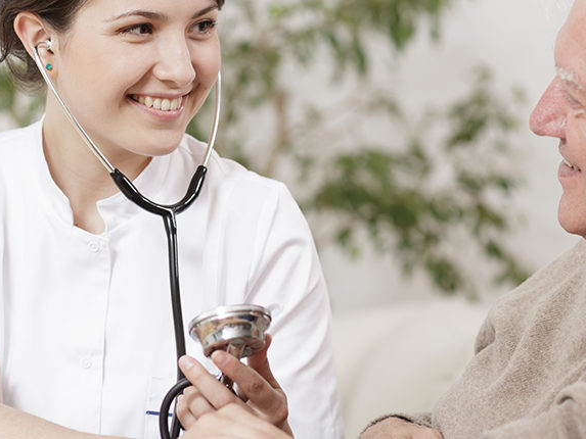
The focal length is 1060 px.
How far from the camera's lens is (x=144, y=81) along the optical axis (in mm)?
1324

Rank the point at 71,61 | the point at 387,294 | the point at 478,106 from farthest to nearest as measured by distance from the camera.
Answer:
the point at 387,294 → the point at 478,106 → the point at 71,61

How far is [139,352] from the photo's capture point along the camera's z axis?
1.42 meters

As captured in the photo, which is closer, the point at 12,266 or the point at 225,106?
the point at 12,266

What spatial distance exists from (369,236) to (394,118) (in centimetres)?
46

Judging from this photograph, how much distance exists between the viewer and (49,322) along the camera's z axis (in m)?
1.42

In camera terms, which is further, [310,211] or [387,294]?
[387,294]

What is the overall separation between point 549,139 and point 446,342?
125 centimetres

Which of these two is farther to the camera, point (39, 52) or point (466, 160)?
point (466, 160)

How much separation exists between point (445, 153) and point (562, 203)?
2.10m

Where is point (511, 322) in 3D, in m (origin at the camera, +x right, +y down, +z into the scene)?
(0.28, 0.13, 1.35)

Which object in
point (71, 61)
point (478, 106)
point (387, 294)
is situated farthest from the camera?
point (387, 294)

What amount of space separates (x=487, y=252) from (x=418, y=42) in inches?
31.0

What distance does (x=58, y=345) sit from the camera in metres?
1.41

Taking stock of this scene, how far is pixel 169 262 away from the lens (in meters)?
1.33

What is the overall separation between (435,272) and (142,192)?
5.74 ft

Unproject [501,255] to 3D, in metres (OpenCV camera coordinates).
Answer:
(0.59, 0.10, 2.99)

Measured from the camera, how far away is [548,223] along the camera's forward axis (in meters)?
3.39

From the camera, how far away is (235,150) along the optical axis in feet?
9.37

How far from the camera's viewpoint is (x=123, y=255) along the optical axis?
4.73 feet

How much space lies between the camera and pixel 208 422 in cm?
111

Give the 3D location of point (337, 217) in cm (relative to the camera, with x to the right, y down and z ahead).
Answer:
(15, 0, 344)

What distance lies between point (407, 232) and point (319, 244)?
16.1 inches
